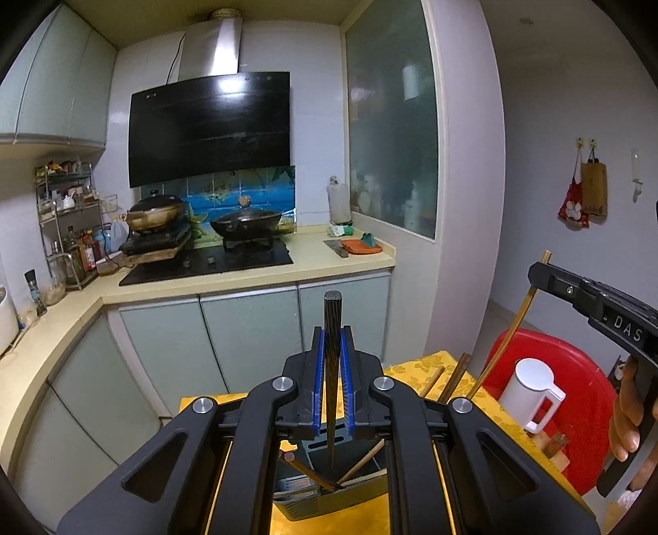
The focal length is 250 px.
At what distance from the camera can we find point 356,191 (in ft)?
4.252

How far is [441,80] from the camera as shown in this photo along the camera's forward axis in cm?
52.5

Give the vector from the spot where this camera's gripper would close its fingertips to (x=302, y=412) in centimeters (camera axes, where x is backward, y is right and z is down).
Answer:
(6.3, -0.8, 0.7)

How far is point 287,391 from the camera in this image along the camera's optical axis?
74mm

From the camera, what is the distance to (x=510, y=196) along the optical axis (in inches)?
64.93

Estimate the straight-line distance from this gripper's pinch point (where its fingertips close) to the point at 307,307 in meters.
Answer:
0.832

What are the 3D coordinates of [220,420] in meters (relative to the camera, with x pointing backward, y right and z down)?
(-0.063, -0.033, 0.045)

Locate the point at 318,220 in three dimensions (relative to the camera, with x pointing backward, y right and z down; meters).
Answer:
(-1.432, -0.057, -0.303)

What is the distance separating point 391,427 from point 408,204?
89.1 centimetres

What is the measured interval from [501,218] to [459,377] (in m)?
0.747

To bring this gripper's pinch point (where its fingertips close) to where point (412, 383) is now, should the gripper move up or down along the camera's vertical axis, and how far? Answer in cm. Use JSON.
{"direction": "down", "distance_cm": 21.0}

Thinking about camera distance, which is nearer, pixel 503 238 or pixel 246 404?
pixel 246 404

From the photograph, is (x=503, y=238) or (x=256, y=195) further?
(x=503, y=238)

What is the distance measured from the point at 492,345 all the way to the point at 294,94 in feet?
6.926

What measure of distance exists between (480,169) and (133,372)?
5.174 ft

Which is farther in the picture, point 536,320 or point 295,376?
point 536,320

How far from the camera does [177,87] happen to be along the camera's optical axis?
2.686 feet

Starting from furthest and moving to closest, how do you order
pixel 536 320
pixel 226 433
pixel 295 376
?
pixel 536 320, pixel 295 376, pixel 226 433

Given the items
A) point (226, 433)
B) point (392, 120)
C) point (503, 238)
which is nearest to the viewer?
point (226, 433)

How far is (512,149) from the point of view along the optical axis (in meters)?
1.498

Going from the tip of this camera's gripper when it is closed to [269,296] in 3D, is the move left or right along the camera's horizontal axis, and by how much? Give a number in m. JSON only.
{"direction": "left", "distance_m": 0.212}

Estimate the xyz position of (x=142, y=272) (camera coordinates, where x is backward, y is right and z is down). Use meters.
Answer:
(-0.872, -0.797, -0.005)

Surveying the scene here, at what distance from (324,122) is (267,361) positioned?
1252 millimetres

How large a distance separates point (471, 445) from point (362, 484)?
26.3 centimetres

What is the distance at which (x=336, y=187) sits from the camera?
1286 millimetres

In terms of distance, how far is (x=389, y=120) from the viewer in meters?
0.862

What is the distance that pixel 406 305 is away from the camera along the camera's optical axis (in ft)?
3.095
